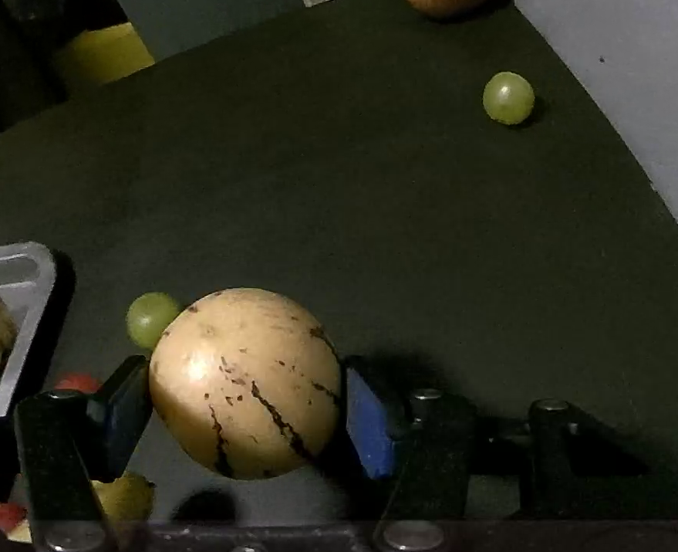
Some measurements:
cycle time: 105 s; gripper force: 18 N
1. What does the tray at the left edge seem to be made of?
Grey metal or plastic
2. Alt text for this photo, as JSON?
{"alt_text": "A robot gripper around a pale round fruit with dark streaks, on a dark table with green grapes nearby"}
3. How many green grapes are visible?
There are two green grapes.
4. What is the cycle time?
105 s
5. From this vantage point, how far off is point x=173, y=52?
42.0 inches
6. Along the viewing direction, how far away is the pale striped melon near x=245, y=383?
4.9 inches
7. Am I right that point x=86, y=215 is closer to the camera than point x=480, y=223, or not? True or false?
False
